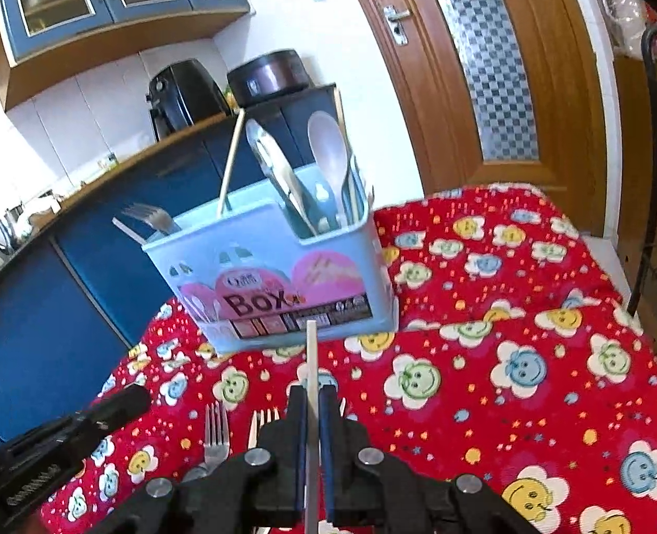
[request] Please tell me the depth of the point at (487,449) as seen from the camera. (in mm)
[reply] Estimated at 143 mm.
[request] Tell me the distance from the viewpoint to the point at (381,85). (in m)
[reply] About 1.205 m from the camera.
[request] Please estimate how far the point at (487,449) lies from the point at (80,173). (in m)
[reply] Close to 1.302 m.
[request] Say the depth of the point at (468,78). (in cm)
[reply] Depth: 100.6 cm.
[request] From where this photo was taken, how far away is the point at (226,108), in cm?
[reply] Its depth is about 102.1 cm.
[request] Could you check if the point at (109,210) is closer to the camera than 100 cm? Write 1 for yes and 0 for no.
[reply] 1
